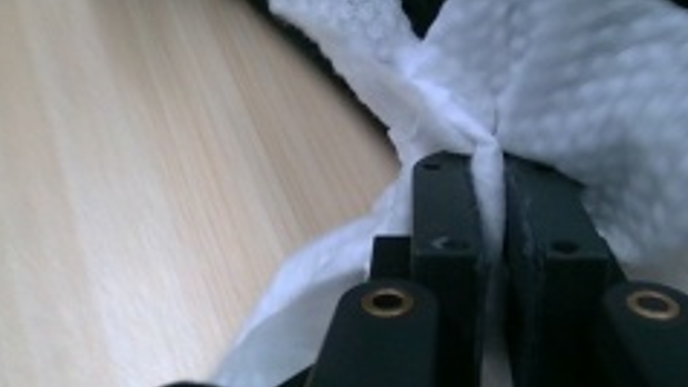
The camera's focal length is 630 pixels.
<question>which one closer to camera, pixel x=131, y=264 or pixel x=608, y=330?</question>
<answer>Pixel x=608, y=330</answer>
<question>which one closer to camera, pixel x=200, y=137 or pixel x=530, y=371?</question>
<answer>Pixel x=530, y=371</answer>
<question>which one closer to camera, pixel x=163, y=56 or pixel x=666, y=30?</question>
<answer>Pixel x=666, y=30</answer>
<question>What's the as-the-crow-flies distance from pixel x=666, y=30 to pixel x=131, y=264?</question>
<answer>4.1 inches</answer>
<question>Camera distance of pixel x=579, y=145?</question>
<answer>3.4 inches</answer>
